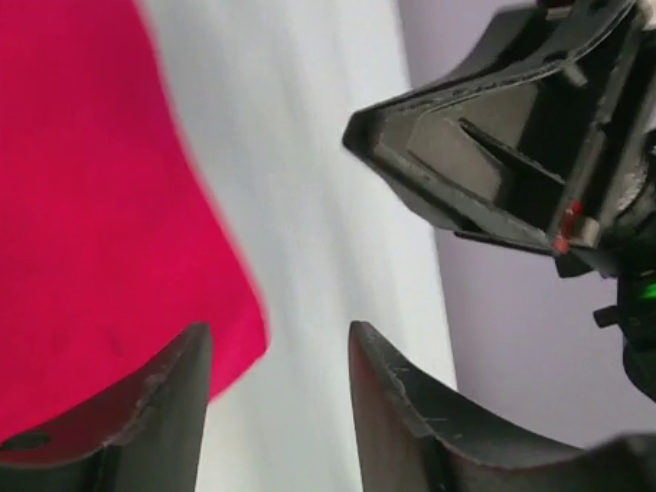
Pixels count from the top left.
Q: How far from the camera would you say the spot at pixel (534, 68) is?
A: around 206 mm
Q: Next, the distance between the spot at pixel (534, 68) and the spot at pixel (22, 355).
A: around 218 mm
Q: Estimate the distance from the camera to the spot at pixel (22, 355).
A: around 207 mm
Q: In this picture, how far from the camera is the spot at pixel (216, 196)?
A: around 336 mm
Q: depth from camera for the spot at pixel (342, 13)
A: around 516 mm
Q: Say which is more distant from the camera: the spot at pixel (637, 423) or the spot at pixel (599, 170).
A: the spot at pixel (637, 423)
